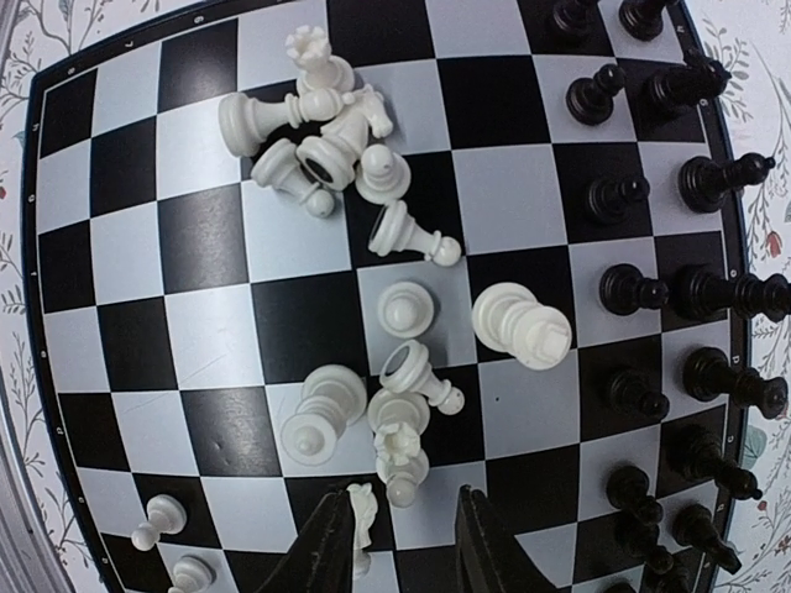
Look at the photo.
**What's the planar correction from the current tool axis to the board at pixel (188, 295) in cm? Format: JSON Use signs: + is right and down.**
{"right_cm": -6.7, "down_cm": -3.4}

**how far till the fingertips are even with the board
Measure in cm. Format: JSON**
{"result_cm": 4.8}

